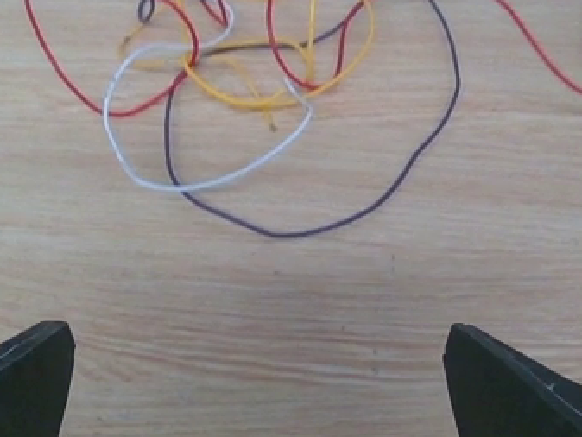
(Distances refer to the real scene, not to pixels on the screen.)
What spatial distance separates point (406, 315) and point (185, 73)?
14.8 centimetres

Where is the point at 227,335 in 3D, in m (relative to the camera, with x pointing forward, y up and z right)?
(0.238, -0.042, -0.023)

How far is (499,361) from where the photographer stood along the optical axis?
117mm

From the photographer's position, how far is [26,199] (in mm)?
263

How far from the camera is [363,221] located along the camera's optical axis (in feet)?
0.898

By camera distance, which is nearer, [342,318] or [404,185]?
[342,318]

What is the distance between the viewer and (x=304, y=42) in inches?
13.13

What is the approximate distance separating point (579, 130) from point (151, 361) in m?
0.221

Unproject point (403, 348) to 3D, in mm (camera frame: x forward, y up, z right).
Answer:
(243, -47, 40)

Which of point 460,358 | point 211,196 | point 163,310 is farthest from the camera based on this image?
point 211,196

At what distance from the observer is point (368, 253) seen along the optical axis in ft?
0.870

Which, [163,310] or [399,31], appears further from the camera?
[399,31]

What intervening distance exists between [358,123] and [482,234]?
0.074m

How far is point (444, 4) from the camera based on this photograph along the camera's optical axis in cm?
36.3

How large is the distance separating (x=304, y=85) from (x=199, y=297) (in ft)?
0.396

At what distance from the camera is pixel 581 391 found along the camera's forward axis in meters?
0.101

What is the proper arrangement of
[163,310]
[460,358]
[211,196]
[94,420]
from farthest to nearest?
[211,196] > [163,310] > [94,420] > [460,358]

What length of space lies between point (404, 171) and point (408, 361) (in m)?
0.088

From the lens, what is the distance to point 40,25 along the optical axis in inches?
12.64

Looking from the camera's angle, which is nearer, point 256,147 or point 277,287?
point 277,287

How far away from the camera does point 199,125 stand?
0.295 meters

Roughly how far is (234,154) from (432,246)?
3.55 inches

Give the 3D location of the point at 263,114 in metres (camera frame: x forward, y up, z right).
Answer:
(0.303, 0.045, -0.012)
